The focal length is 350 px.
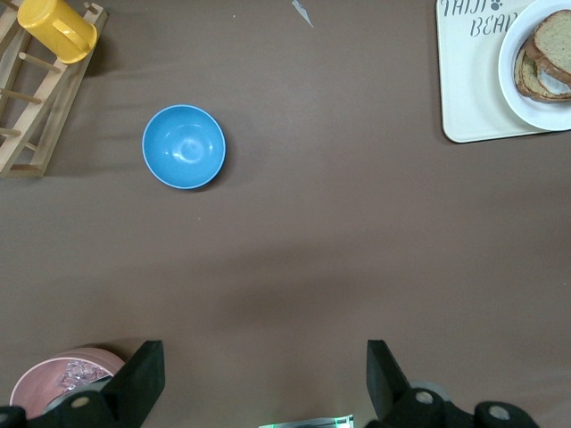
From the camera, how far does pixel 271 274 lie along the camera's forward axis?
64.8cm

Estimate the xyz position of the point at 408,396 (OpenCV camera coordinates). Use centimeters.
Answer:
(3.7, 5.5, 10.6)

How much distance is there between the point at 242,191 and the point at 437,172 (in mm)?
356

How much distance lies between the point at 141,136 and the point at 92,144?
8.8 cm

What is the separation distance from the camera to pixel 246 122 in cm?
60.6

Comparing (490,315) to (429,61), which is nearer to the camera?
(429,61)

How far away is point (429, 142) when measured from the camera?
0.619 m

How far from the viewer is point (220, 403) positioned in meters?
0.685

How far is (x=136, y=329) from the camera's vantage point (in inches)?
25.85

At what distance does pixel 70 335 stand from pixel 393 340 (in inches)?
24.59

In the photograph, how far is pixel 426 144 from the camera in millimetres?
620

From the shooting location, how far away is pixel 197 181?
1.944 feet

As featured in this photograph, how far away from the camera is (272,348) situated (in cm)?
66.9

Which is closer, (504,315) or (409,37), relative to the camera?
(409,37)

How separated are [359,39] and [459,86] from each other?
0.195 m

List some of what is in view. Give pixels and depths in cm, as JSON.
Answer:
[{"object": "plate", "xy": [526, 109], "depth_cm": 61.3}]

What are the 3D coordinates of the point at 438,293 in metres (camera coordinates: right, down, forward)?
(0.288, 0.146, 0.662)
